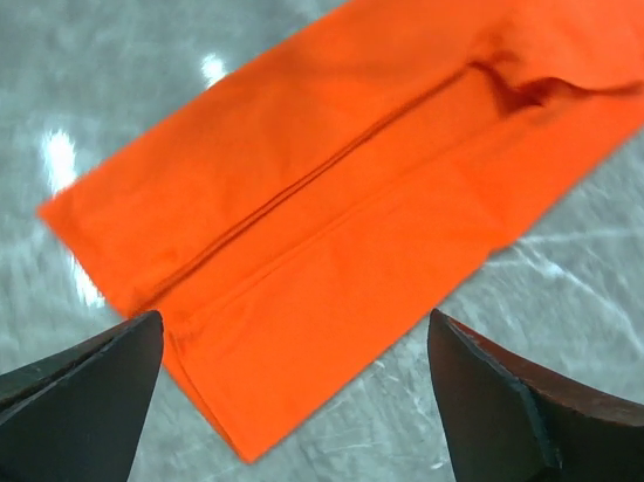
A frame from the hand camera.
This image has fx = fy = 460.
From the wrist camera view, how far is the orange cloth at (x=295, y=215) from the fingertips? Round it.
Approximately 21 cm.
